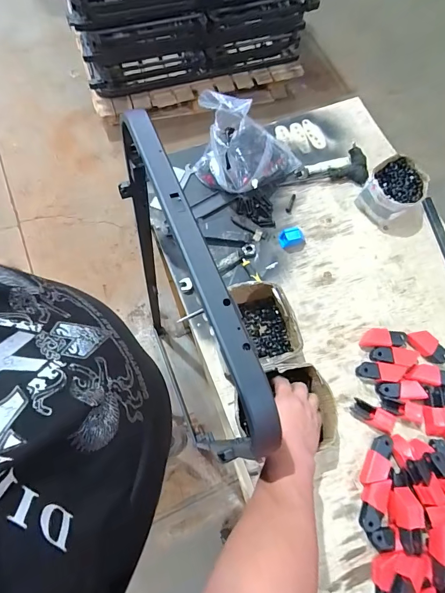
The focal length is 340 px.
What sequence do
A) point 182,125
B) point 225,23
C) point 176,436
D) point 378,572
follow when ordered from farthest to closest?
point 182,125, point 225,23, point 176,436, point 378,572

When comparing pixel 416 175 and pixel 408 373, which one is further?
pixel 416 175

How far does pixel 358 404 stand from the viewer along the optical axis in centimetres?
64.4

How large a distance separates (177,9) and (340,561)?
1950 millimetres

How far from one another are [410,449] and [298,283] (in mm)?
364

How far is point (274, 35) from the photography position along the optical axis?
5.869 ft

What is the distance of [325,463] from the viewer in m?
0.61

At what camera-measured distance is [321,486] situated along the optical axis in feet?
1.97

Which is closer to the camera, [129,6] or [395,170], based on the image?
[395,170]

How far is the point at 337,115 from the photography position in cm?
88.7

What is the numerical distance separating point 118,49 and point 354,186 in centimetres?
137.3

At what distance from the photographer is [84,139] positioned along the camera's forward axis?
1803mm

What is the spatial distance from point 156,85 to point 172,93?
9.5 cm

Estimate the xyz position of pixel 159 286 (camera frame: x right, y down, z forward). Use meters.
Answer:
(-0.287, -0.045, 1.558)

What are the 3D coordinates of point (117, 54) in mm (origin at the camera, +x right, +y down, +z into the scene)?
(-480, -1111, 1573)

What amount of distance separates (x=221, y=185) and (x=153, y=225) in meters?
0.17

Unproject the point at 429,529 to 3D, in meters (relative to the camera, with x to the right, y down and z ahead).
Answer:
(0.334, 0.377, 0.553)

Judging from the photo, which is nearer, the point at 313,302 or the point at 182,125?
the point at 313,302

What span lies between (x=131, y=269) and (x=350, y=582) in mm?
1283

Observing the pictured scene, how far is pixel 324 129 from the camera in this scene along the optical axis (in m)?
0.88

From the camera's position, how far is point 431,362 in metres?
0.69

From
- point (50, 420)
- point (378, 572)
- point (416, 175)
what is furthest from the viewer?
point (416, 175)

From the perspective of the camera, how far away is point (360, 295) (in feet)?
2.39
